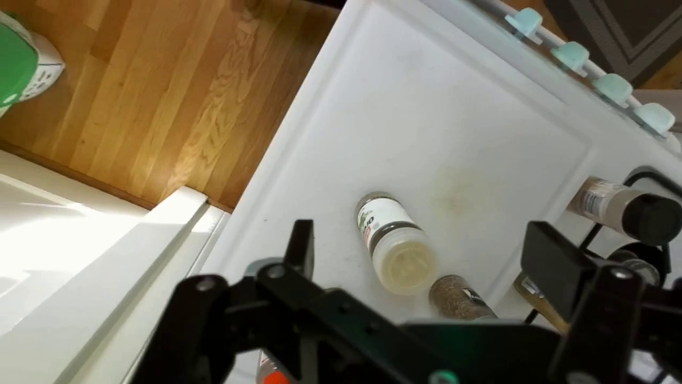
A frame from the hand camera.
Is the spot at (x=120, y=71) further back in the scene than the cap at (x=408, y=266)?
yes

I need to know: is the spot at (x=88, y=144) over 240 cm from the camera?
no

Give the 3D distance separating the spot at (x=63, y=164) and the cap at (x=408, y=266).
139 cm

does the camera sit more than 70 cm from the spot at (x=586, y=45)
yes

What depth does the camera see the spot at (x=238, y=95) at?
127 cm

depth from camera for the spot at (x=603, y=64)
139 cm

